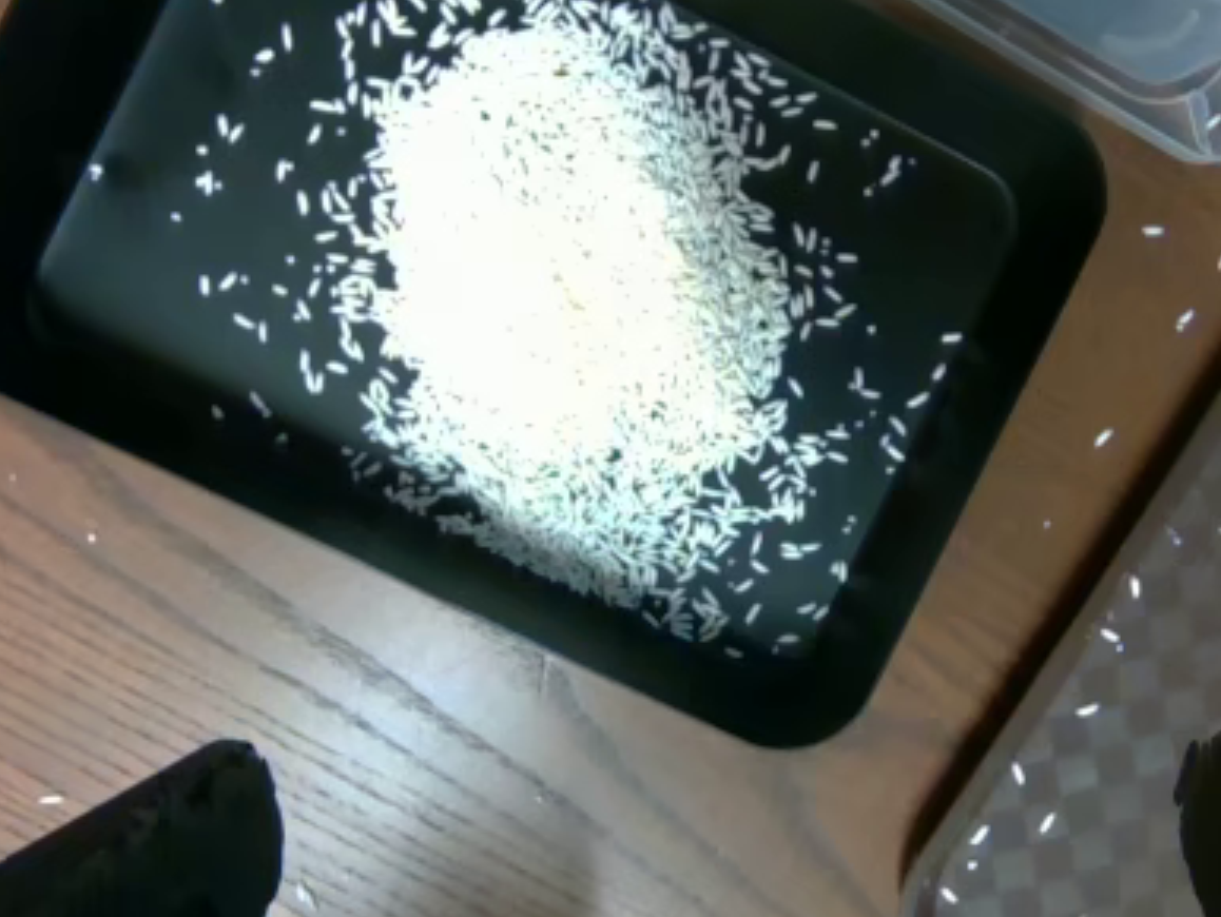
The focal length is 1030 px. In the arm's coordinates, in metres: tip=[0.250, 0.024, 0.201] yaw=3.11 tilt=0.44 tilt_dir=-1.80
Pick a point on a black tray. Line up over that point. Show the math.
Black tray: pixel (42, 257)
Going straight down, the gripper lands at: (651, 528)
Offset right in the image ≈ -0.172 m
Offset up in the image ≈ 0.076 m
Image right, in the arm's axes = (cos(yaw), sin(yaw)) = (cos(3.11), sin(3.11)) = (-1.000, 0.032)
Image up, in the arm's axes = (-sin(yaw), cos(yaw)) = (-0.032, -1.000)
Move = offset right * image right + offset up * image up = -0.172 * (-1.000, 0.032) + 0.076 * (-0.032, -1.000) = (0.170, -0.082) m
Goal = tip + move = (0.250, 0.024) + (0.170, -0.082) = (0.420, -0.058) m
Distance to move = sqrt(0.170^2 + (-0.082)^2) = 0.189 m
Lined up before the move (within 0.02 m)? 0.189 >= 0.02, so no
